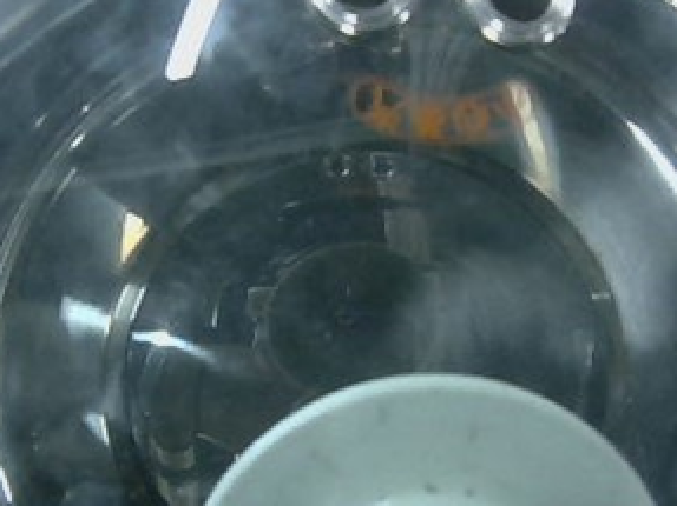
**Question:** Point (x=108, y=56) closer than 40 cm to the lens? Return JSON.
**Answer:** {"answer": true}

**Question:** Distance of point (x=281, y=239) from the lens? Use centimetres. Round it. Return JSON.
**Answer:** {"answer_cm": 23}

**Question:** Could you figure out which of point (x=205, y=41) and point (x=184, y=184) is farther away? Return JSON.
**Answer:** {"answer": "point (x=184, y=184)"}

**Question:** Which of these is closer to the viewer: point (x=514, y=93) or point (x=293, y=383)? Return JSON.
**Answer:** {"answer": "point (x=514, y=93)"}

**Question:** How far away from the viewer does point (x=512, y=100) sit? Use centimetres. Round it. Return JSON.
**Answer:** {"answer_cm": 20}

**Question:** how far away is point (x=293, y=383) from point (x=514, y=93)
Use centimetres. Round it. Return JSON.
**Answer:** {"answer_cm": 8}

